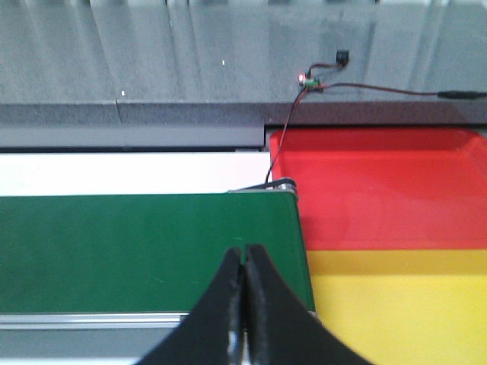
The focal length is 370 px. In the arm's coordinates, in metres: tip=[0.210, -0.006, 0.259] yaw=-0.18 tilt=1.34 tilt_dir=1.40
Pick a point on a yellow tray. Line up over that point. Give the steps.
Yellow tray: at (403, 307)
Where the gripper would land: below the image
Gap right in the image ≈ 0.148 m
Gap up in the image ≈ 0.161 m
Image right, in the arm's axes = (cos(yaw), sin(yaw)) = (cos(-0.18), sin(-0.18)) = (0.984, -0.179)
Image up, in the arm's axes = (-sin(yaw), cos(yaw)) = (0.179, 0.984)
Move = gap right * image right + gap up * image up = 0.148 * (0.984, -0.179) + 0.161 * (0.179, 0.984) = (0.174, 0.132) m
Goal = tip + move = (0.210, -0.006) + (0.174, 0.132) = (0.384, 0.126) m
Distance to move = sqrt(0.174^2 + 0.132^2) = 0.218 m
Lined up to begin with (within 0.02 m)? 0.218 >= 0.02, so no
